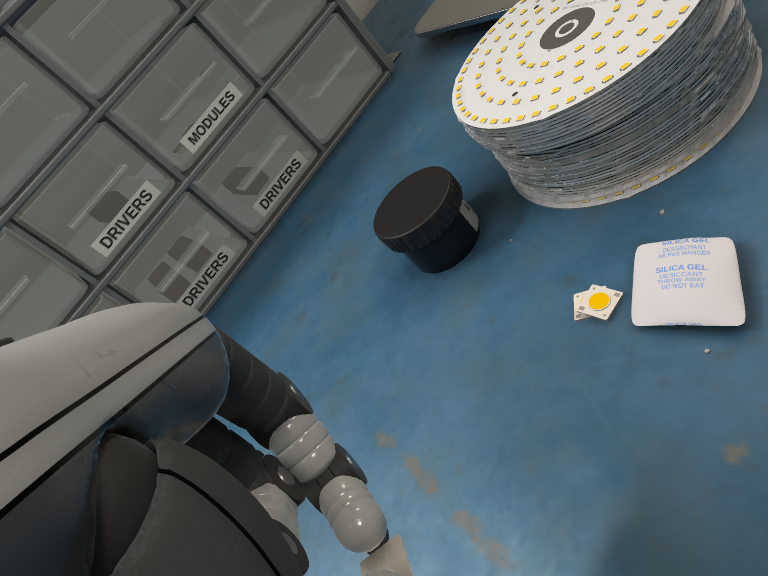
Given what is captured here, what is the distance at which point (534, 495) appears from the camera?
0.688 ft

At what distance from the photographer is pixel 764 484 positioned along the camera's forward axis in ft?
0.552

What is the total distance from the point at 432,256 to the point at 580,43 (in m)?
0.118

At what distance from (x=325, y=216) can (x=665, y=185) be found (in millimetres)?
250

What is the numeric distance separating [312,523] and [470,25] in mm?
386

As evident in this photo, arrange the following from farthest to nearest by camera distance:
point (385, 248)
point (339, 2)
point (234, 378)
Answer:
point (339, 2) → point (385, 248) → point (234, 378)

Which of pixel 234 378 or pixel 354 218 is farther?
pixel 354 218

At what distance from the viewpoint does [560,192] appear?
0.287 meters

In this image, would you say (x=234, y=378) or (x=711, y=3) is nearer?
(x=234, y=378)

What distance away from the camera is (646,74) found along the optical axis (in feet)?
0.761

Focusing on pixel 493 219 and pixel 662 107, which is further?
pixel 493 219

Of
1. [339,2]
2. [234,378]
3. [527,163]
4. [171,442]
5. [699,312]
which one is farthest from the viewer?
[339,2]

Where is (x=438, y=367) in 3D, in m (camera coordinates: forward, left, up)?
(0.277, -0.025, -0.036)

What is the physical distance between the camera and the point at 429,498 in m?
0.237

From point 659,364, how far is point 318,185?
335 mm

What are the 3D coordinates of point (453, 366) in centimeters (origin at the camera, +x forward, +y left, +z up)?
(27.1, -3.1, -3.5)

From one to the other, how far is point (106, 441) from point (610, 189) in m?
0.245

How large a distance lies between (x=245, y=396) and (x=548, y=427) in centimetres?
12.3

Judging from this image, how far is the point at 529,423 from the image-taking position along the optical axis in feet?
0.749

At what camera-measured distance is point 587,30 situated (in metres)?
0.266

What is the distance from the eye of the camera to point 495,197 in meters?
0.328

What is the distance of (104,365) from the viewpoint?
0.089 metres

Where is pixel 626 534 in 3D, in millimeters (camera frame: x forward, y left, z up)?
(183, -74, -75)
